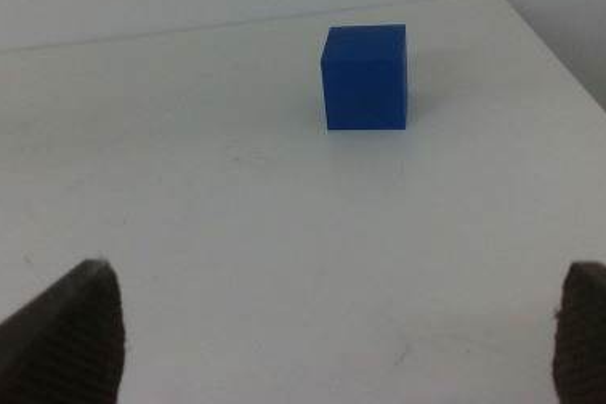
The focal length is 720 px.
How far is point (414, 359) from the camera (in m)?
0.293
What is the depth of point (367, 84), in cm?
43.4
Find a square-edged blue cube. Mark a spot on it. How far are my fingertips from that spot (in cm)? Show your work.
Where the fingertips would meet: at (337, 314), depth: about 11.9 cm
Square-edged blue cube: at (364, 48), depth: about 43.8 cm
Ahead = object depth - fingertip depth = 43.8 - 11.9 = 31.9 cm
Right of the fingertips: about 3.7 cm
Down from the fingertips: about -7.5 cm
Distance = sqrt(ahead^2 + right^2 + down^2) = sqrt(31.9^2 + 3.7^2 + (-7.5)^2) = 33.0 cm
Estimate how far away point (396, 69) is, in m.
0.424
